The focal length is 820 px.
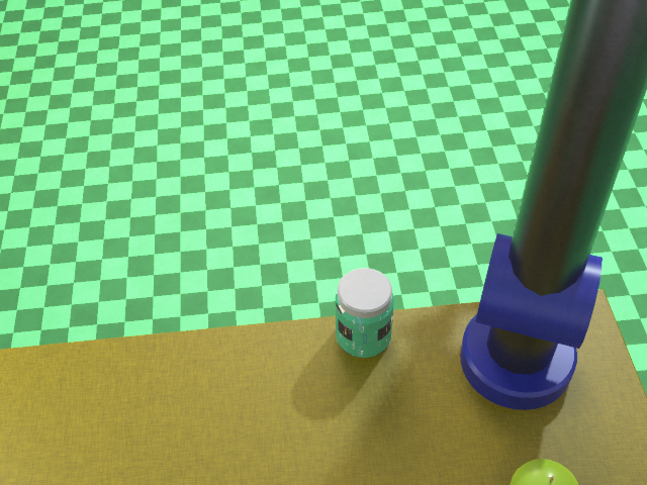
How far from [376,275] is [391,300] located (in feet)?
0.105

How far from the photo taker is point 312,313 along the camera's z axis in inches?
67.45

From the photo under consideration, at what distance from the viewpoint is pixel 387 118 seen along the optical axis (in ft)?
6.841

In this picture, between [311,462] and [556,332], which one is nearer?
[556,332]

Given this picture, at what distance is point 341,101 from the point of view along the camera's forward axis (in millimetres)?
2131

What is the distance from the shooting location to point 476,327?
926mm

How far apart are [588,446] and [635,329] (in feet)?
2.871

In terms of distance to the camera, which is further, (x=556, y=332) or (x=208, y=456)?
(x=208, y=456)

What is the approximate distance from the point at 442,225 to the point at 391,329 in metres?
0.947

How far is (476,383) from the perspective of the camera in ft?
2.957

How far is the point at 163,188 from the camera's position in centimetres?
194.9

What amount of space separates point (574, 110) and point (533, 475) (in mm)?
356

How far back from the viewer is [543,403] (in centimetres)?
89.1

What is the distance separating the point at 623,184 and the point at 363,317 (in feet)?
4.098

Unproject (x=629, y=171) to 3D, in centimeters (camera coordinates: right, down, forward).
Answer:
(71.5, -16.7, 195.1)

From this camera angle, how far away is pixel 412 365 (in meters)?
0.937

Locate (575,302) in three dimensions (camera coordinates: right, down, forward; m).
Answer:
(0.235, 0.056, 0.776)

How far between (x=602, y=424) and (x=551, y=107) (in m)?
0.390

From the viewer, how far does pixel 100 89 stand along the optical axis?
218.5 cm

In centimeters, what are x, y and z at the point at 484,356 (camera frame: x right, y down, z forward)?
(17.6, 12.4, 90.3)
